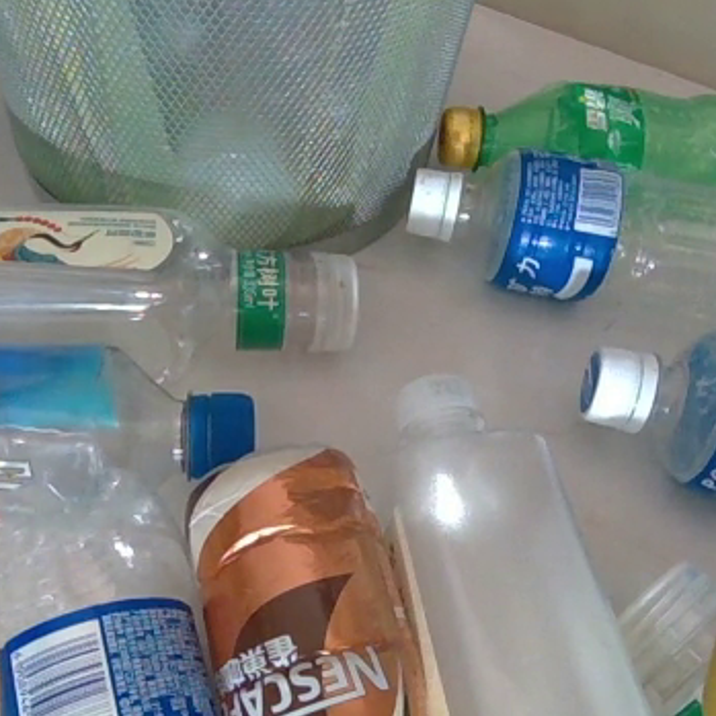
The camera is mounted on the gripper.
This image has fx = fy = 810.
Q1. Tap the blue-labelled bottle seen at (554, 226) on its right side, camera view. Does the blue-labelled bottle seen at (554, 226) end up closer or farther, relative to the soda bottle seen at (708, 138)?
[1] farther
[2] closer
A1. 1

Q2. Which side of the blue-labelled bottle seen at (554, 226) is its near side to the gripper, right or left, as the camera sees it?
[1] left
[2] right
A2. 1

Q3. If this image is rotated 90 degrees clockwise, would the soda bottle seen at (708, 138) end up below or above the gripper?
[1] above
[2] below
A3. 2

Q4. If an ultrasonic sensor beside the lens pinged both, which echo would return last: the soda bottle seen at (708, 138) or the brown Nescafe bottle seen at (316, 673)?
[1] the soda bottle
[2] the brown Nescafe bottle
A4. 1

